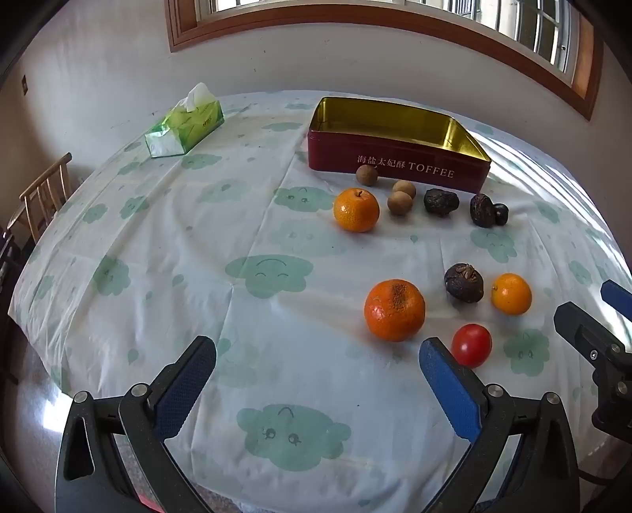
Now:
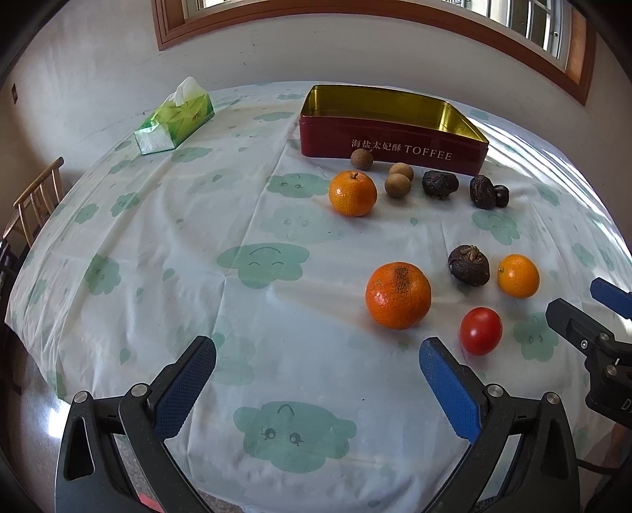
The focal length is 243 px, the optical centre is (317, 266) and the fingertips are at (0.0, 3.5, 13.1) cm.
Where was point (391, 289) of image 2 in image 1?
[388, 305]
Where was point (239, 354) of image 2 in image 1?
[243, 359]
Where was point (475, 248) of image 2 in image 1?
[470, 267]
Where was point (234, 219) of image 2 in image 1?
[241, 229]
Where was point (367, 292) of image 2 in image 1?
[366, 306]
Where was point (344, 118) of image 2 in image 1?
[351, 134]
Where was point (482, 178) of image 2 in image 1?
[483, 197]
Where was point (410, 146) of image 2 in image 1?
[414, 164]
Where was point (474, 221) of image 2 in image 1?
[472, 239]
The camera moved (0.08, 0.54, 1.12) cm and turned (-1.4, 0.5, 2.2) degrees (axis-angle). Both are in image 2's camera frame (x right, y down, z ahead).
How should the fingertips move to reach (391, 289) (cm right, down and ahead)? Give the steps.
Match in image 1: (388, 305)
Lens distortion: small
Corrected for the turn = (388, 305) rotated by (1.4, -0.5, -2.2) degrees = (387, 296)
Disparity in y = 296 - 289 = 7 px, too small to triangulate
Depth by eye ≈ 13.2 cm
Right of the camera ≈ 4.2 cm
Down from the camera ≈ 1.3 cm
From the fingertips = (right, down, depth) - fingertips = (4.2, 1.3, 13.2) - (0.0, 3.5, 13.1) = (4.2, -2.2, 0.1) cm
Between the fingers? no
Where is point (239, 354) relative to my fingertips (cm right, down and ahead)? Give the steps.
Match in image 1: (243, 359)
Lens distortion: small
Corrected for the turn = (243, 359) rotated by (1.4, -0.5, -2.2) degrees = (245, 355)
Disparity in x = 245 - 239 = 6 px, too small to triangulate
Depth by eye ≈ 14.1 cm
Right of the camera ≈ -4.9 cm
Down from the camera ≈ 5.6 cm
From the fingertips = (right, down, depth) - fingertips = (-4.9, 5.6, 14.1) - (0.0, 3.5, 13.1) = (-4.9, 2.1, 1.0) cm
Between the fingers? no
